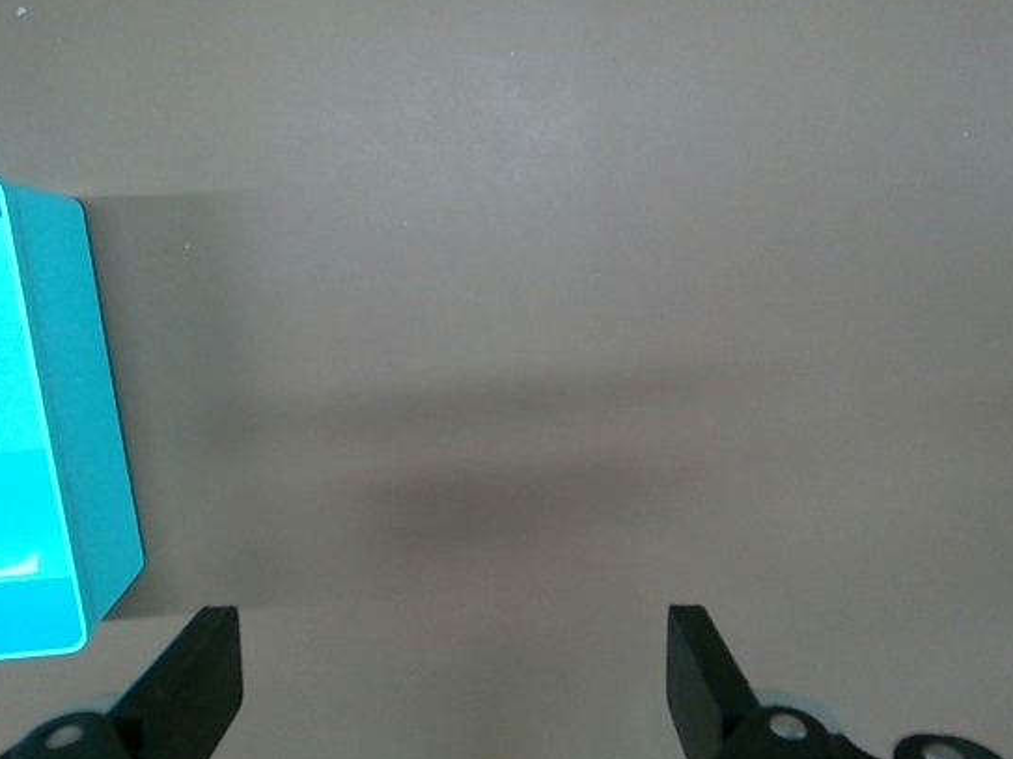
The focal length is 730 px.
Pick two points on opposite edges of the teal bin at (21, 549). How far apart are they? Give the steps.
Real size: about 32.0 cm
Opposite edges: (21, 187), (21, 655)
Apparent size = 655 - 187 = 468 px
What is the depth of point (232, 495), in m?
0.578
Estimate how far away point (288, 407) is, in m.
0.566
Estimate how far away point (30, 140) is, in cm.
53.4
